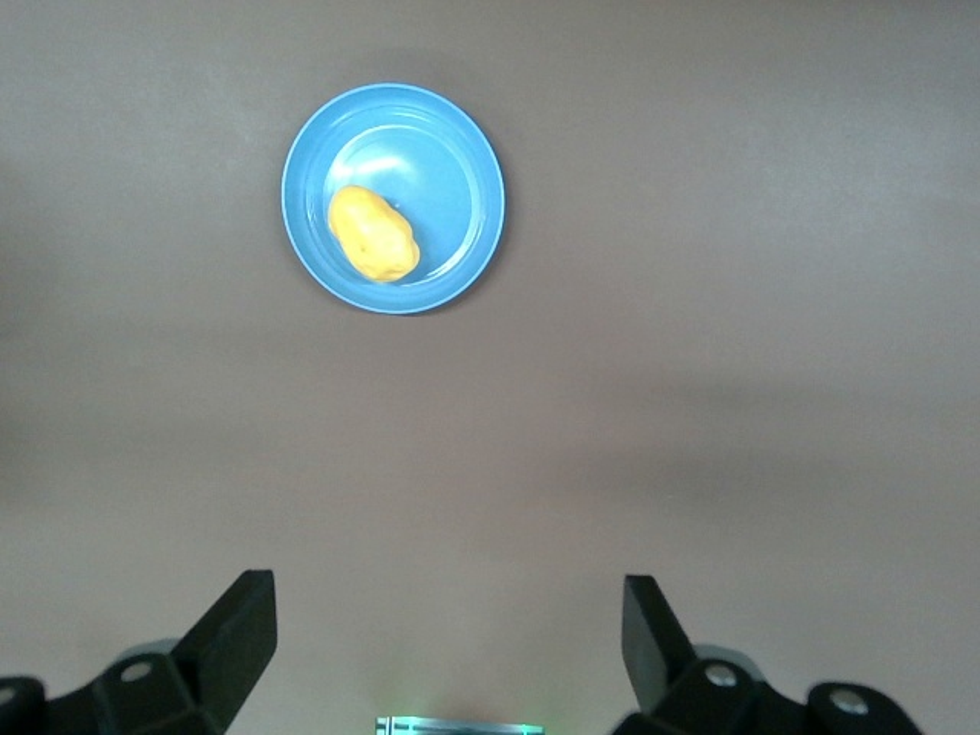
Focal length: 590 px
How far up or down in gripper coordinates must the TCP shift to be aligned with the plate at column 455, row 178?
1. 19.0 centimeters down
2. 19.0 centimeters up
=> 2. 19.0 centimeters up
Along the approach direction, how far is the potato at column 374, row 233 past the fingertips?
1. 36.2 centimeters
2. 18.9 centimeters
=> 1. 36.2 centimeters
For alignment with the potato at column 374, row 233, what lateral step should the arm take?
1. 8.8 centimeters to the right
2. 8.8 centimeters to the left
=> 2. 8.8 centimeters to the left
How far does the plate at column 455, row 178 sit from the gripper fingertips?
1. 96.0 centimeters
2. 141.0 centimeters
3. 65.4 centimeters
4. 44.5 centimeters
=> 4. 44.5 centimeters
